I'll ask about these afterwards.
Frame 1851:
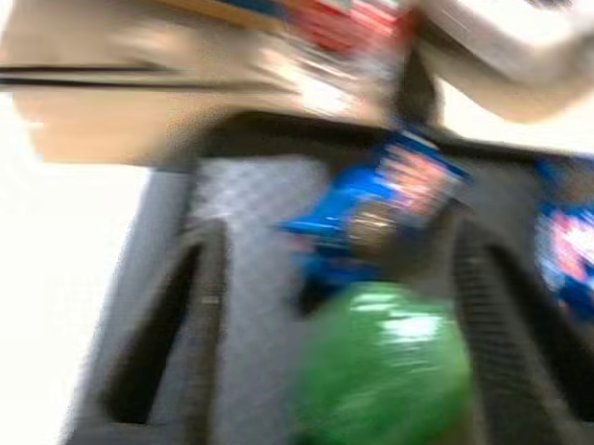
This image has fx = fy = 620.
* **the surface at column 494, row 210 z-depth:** 43 cm
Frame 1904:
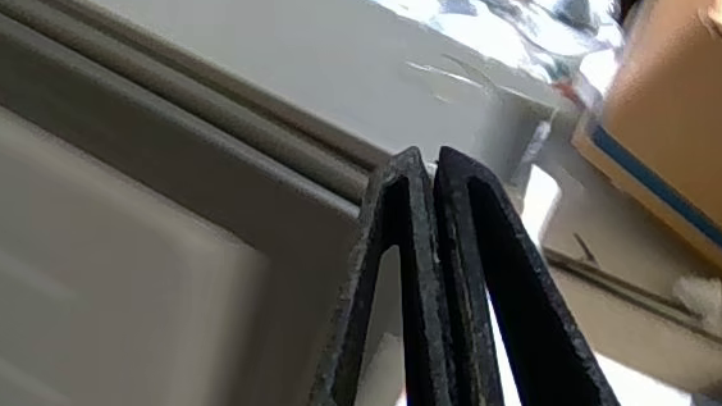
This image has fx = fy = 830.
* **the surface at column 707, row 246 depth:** 70 cm
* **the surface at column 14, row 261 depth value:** 22 cm
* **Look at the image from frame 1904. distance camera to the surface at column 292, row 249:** 19 cm
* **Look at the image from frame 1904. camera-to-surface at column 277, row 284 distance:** 19 cm
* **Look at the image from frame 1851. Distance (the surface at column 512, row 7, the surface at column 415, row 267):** 23 cm
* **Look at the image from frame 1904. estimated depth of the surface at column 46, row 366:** 25 cm
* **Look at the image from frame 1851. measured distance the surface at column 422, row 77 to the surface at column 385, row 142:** 8 cm
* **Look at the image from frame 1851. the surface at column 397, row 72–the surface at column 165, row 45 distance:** 18 cm
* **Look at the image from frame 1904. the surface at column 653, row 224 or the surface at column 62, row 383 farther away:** the surface at column 653, row 224
